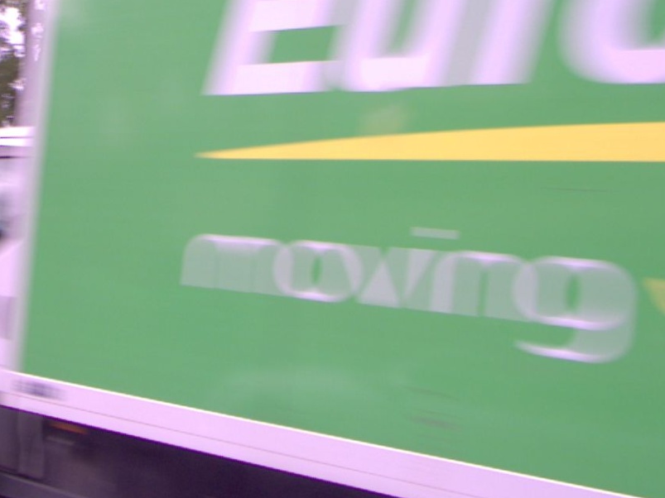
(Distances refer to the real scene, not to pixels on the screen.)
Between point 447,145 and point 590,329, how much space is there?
2.53ft

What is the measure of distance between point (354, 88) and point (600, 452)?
4.89 ft

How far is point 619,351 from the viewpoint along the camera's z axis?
2.77m

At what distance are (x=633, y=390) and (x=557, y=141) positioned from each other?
82 cm

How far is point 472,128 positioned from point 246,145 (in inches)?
35.0

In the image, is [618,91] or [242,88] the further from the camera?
[242,88]

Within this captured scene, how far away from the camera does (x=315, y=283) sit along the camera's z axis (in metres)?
3.15

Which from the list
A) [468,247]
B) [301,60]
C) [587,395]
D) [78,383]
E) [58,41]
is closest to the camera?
[587,395]

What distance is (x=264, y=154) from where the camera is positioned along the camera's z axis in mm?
3284

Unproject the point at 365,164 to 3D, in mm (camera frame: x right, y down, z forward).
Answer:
(108, -301, 3123)

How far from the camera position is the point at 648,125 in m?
2.81

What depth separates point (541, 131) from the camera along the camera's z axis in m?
2.90

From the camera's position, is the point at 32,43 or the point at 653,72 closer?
the point at 653,72

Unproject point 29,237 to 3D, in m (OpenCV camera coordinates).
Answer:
(-1.44, -0.06, 3.72)

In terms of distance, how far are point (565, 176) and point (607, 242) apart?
25cm

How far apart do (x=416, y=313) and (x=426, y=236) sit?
0.27m

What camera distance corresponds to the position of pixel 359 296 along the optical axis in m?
3.08

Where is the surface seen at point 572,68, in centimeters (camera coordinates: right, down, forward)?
(77, -57, 290)

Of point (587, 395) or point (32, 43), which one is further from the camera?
point (32, 43)

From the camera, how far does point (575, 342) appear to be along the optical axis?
9.24 feet

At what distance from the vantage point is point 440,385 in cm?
294

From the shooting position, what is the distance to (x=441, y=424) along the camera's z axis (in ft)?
9.55

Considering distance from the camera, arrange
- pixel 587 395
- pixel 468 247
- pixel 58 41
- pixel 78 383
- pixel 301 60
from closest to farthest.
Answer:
1. pixel 587 395
2. pixel 468 247
3. pixel 301 60
4. pixel 78 383
5. pixel 58 41
